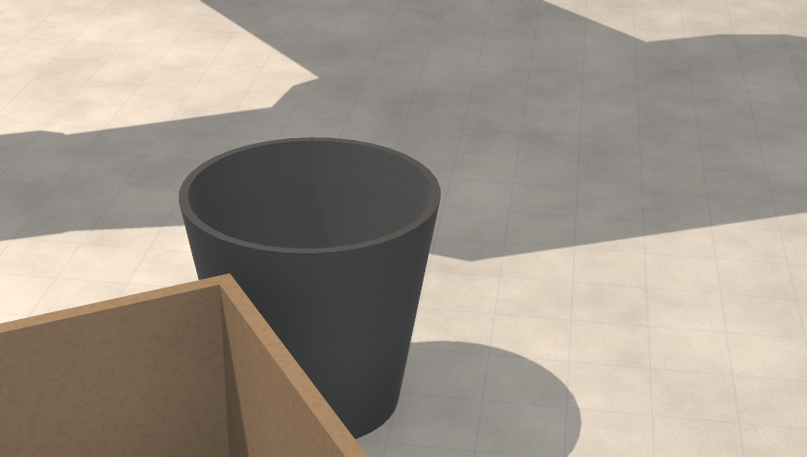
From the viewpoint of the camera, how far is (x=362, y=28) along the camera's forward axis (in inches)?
33.75

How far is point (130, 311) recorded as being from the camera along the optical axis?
414 mm

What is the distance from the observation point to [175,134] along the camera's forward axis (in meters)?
0.708

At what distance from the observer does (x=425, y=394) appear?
50.4 centimetres

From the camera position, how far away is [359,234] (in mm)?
507

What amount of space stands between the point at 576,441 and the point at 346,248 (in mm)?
116

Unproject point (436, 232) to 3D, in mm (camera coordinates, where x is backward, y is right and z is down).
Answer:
(-616, 15, 2)

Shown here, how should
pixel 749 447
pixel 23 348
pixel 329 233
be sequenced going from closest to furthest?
pixel 23 348 < pixel 749 447 < pixel 329 233

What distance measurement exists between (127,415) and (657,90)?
433 mm

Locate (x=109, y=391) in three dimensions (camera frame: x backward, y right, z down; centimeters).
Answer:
(-42.3, -9.1, 5.0)

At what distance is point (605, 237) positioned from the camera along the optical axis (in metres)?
0.615

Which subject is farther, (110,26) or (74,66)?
(110,26)

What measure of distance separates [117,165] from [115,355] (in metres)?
0.271

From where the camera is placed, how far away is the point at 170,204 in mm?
638

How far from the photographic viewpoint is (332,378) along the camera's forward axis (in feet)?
1.500

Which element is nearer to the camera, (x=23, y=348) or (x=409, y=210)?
(x=23, y=348)

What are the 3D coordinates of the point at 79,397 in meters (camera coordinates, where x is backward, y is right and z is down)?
(-0.419, -0.099, 0.052)

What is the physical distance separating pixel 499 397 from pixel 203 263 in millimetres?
125

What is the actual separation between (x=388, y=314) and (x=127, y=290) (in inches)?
6.22

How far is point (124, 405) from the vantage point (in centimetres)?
42.7

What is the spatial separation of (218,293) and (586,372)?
161 millimetres

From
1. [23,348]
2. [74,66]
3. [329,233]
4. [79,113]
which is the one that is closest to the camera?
[23,348]
